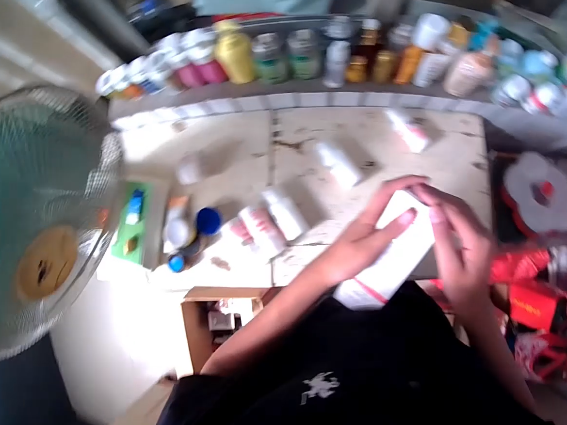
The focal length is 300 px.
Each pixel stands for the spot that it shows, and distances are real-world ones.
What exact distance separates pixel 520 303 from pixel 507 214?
1.991ft

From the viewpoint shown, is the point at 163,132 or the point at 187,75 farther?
the point at 163,132

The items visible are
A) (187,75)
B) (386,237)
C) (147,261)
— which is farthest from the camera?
(147,261)

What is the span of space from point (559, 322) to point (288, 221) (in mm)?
1118

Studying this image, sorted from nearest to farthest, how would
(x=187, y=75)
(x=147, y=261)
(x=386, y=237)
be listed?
(x=386, y=237), (x=187, y=75), (x=147, y=261)

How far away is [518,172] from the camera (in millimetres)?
651

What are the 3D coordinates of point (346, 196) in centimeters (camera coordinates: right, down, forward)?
(12.7, -3.2, 59.5)

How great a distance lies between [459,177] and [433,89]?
0.204 metres

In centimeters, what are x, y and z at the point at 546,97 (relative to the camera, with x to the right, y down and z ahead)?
(56.9, -27.9, 43.6)

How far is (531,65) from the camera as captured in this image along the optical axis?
393 millimetres

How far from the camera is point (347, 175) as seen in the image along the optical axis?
58.5cm

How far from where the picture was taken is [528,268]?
40.47 inches

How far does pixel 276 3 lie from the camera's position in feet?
1.523

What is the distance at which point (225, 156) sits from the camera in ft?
2.137

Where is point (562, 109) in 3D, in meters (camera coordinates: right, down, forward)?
(0.654, -0.272, 0.449)

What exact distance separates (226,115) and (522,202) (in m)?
0.801

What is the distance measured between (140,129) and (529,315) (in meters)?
1.520

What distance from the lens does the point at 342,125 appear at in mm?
640

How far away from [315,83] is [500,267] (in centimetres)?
107.9

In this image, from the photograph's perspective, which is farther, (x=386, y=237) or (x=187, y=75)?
(x=187, y=75)

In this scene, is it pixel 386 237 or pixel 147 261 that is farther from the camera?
pixel 147 261

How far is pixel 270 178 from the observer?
0.642m

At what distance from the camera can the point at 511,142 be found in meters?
0.717
